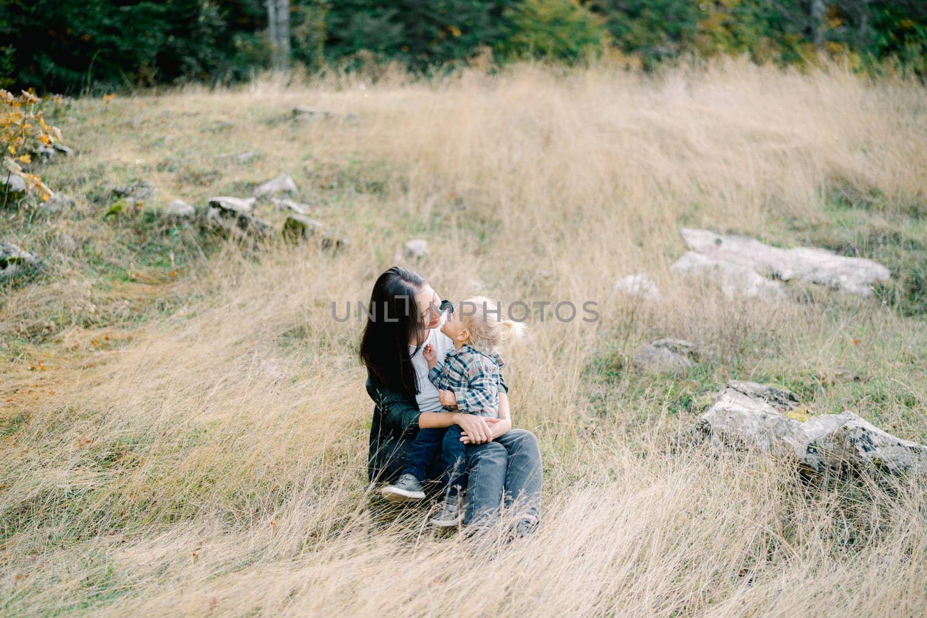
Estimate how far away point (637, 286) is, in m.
5.105
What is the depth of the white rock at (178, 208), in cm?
602.3
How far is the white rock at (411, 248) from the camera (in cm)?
578.5
